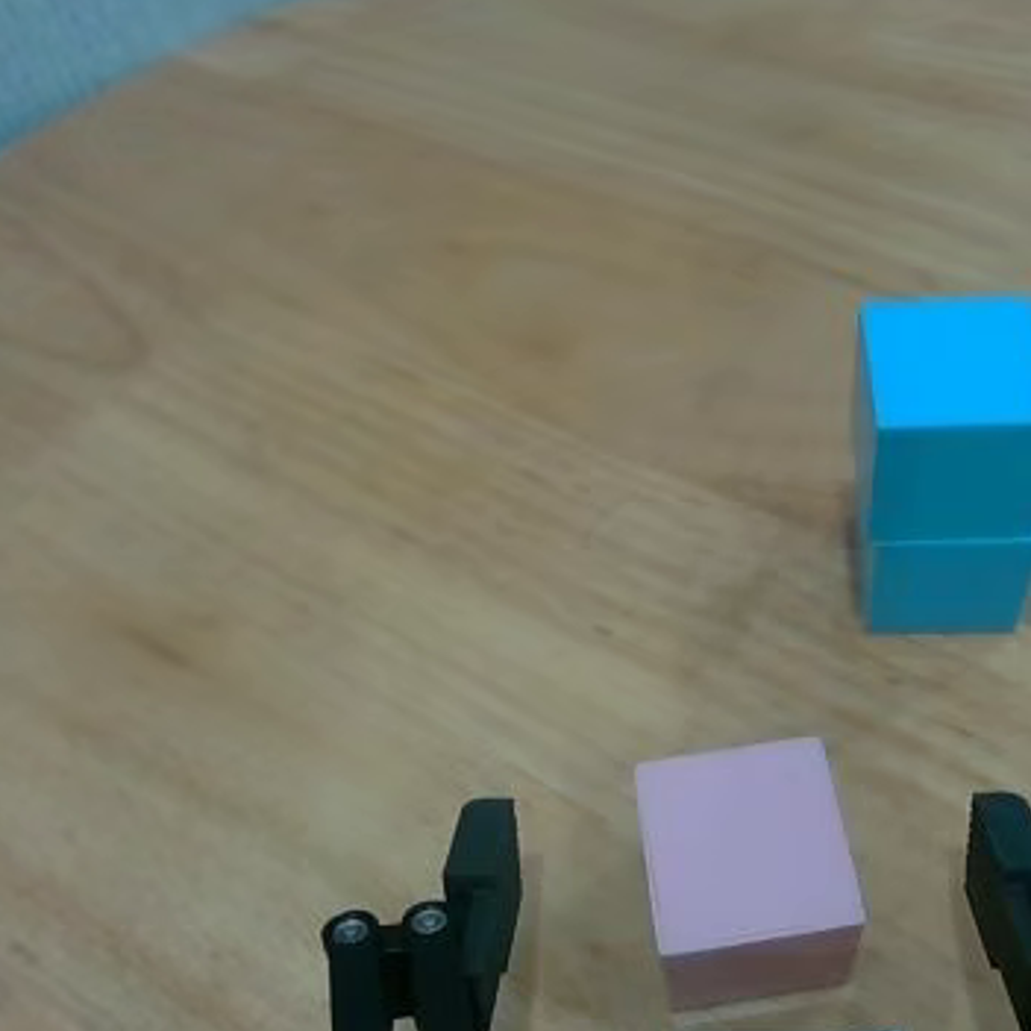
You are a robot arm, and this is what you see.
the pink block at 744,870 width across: 2.9 cm.
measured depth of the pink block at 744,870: 16.7 cm.
